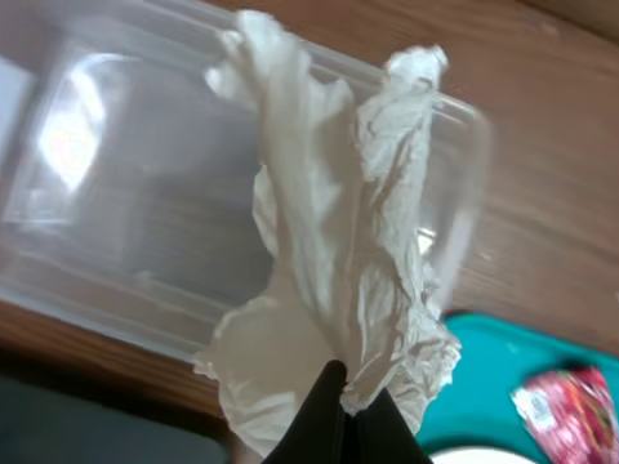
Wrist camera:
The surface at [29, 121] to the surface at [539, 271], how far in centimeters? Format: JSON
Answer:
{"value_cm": 41.3}
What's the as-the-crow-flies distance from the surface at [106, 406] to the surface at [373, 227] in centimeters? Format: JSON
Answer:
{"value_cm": 28.1}
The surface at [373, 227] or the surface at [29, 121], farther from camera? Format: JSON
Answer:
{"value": "surface at [29, 121]"}
